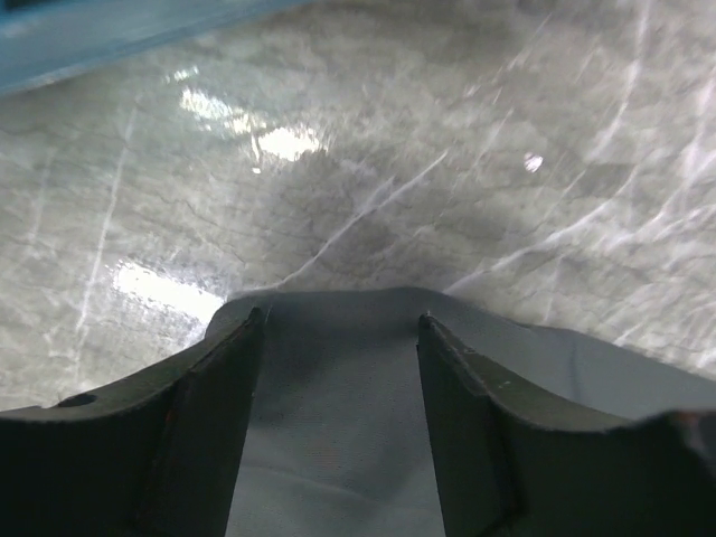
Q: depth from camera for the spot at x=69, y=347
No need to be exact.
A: 16 cm
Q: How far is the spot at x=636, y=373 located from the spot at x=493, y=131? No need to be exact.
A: 12 cm
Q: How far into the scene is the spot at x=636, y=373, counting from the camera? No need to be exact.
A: 19 cm
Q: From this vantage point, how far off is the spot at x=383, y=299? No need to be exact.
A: 17 cm
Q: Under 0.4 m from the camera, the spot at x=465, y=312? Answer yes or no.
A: yes
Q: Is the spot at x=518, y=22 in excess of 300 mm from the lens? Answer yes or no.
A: no
